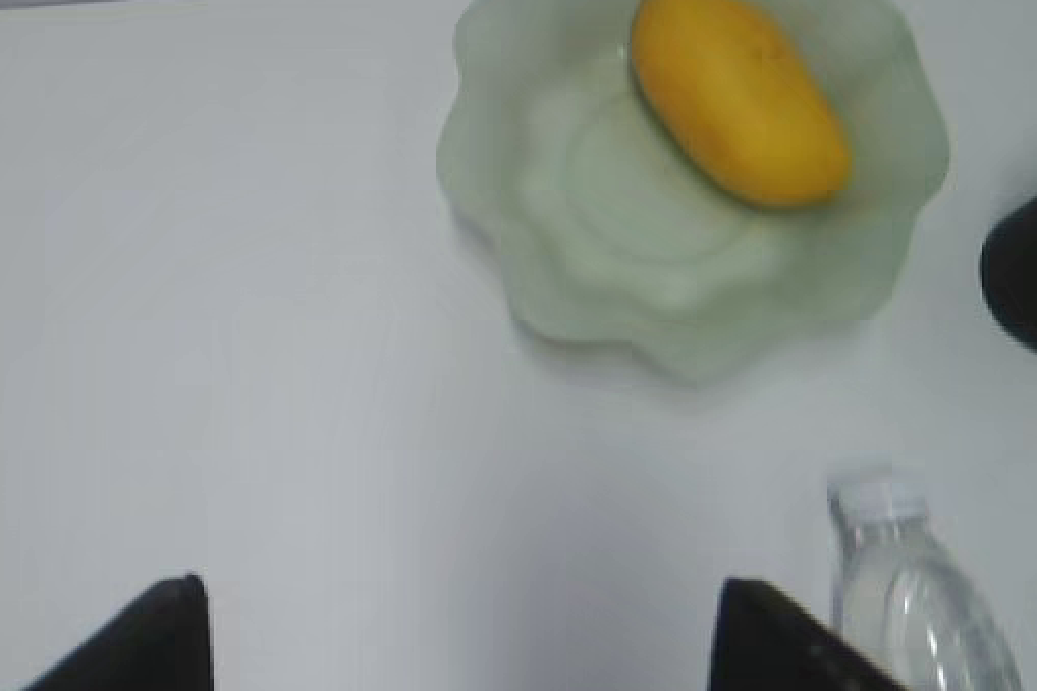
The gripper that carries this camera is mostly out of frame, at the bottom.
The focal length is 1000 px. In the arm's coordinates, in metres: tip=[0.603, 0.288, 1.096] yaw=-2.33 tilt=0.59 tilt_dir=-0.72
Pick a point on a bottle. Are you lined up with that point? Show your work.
Bottle: pixel (913, 612)
Where the gripper would land: (466, 631)
Offset right in the picture ~ 0.169 m
Offset up in the picture ~ 0.010 m
Picture right, in the arm's axes = (cos(yaw), sin(yaw)) = (cos(-2.33), sin(-2.33)) = (-0.688, -0.725)
Picture up, in the arm's axes = (-sin(yaw), cos(yaw)) = (0.725, -0.688)
Move = offset right * picture right + offset up * picture up = 0.169 * (-0.688, -0.725) + 0.010 * (0.725, -0.688) = (-0.109, -0.129) m
New position = tip + move = (0.603, 0.288) + (-0.109, -0.129) = (0.494, 0.159) m
Length of the move = sqrt((-0.109)**2 + (-0.129)**2) = 0.169 m
Lined up (within 0.02 m)? 0.169 >= 0.02, so no
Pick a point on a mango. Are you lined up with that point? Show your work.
Mango: pixel (728, 82)
Where the gripper would land: (466, 631)
Offset right in the picture ~ 0.110 m
Offset up in the picture ~ 0.226 m
Picture right, in the arm's axes = (cos(yaw), sin(yaw)) = (cos(-2.33), sin(-2.33)) = (-0.688, -0.725)
Picture up, in the arm's axes = (-sin(yaw), cos(yaw)) = (0.725, -0.688)
Move = offset right * picture right + offset up * picture up = 0.110 * (-0.688, -0.725) + 0.226 * (0.725, -0.688) = (0.088, -0.235) m
New position = tip + move = (0.603, 0.288) + (0.088, -0.235) = (0.691, 0.053) m
Length of the move = sqrt(0.088**2 + (-0.235)**2) = 0.251 m
Lined up (within 0.02 m)? 0.251 >= 0.02, so no
